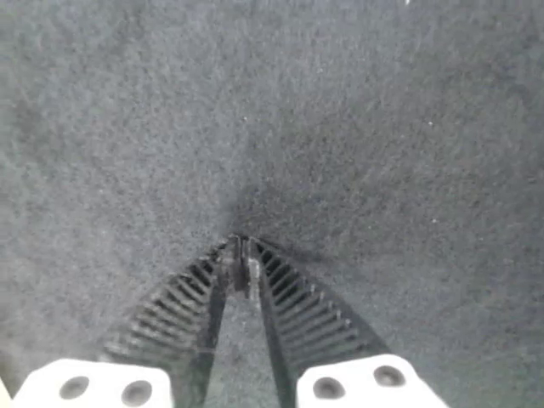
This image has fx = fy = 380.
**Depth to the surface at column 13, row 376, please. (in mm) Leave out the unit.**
139

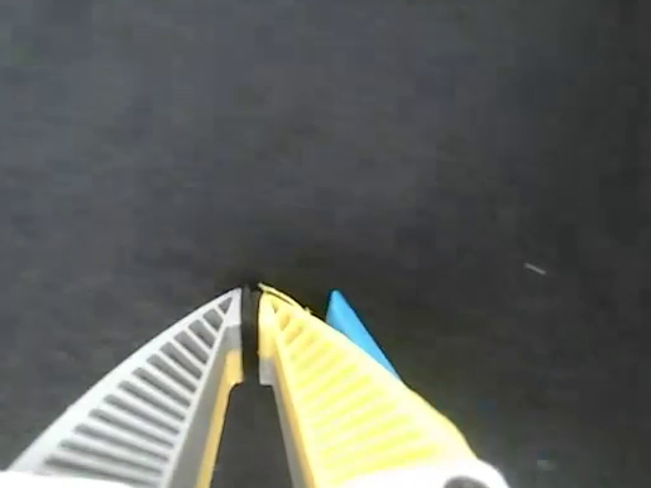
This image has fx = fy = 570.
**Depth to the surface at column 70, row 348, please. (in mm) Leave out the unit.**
137

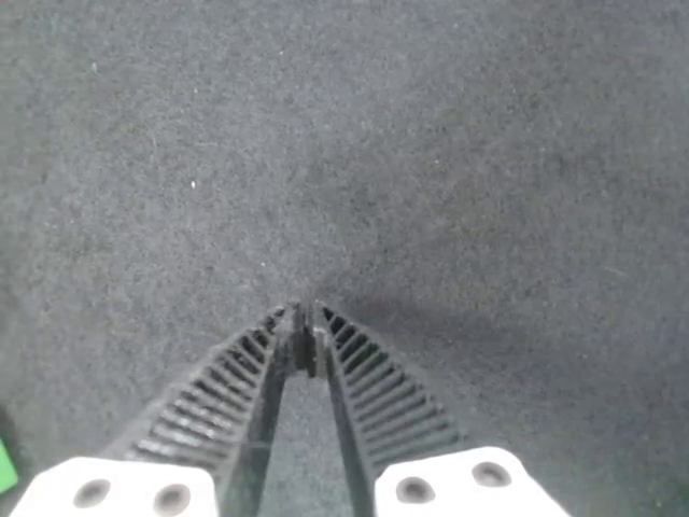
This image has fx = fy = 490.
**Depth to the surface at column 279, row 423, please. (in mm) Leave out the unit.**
137

